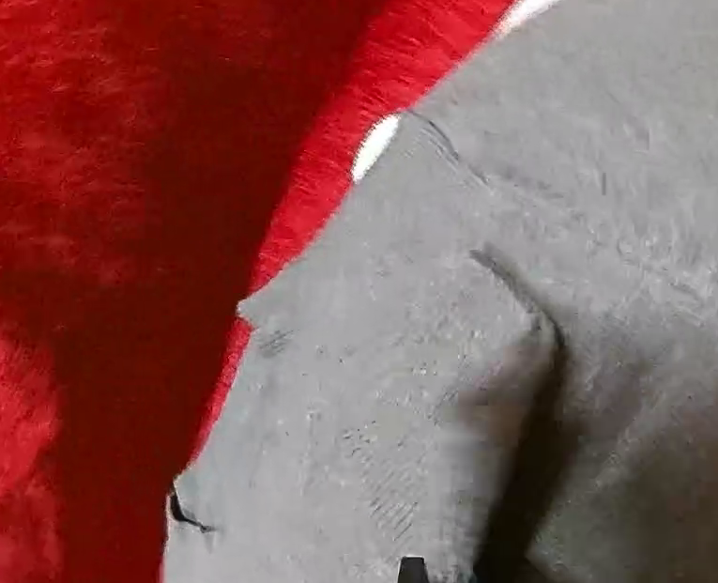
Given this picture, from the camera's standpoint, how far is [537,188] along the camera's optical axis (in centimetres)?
13.9

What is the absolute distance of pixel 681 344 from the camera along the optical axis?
0.104m

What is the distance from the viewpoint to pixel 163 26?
17.3 cm

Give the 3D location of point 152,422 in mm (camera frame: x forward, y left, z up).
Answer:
(281, 108, -63)

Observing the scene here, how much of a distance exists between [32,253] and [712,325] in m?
0.215

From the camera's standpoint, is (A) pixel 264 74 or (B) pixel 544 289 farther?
(A) pixel 264 74

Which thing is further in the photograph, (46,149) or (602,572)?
(46,149)

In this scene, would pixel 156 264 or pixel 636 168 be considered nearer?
pixel 636 168

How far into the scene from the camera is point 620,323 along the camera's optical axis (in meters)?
0.116

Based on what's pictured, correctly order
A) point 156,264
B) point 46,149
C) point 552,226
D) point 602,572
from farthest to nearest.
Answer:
1. point 156,264
2. point 46,149
3. point 552,226
4. point 602,572

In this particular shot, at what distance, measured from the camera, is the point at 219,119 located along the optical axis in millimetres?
208

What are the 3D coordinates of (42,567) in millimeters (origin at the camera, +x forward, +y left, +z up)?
(288, 202, -152)

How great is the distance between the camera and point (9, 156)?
0.171 metres

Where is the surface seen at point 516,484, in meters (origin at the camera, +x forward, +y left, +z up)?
(0.121, -0.035, -0.043)

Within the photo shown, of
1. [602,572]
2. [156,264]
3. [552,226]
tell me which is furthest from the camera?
[156,264]

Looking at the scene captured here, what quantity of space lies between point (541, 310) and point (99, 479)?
256mm

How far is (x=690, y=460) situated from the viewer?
0.097 metres

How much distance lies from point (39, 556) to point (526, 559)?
11.82 inches

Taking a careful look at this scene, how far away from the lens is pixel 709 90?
0.109m

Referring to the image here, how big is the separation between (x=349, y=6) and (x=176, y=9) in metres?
0.063

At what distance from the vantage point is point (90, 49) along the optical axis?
166mm

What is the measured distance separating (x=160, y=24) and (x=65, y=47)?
0.032 meters

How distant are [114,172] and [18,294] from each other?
0.059m
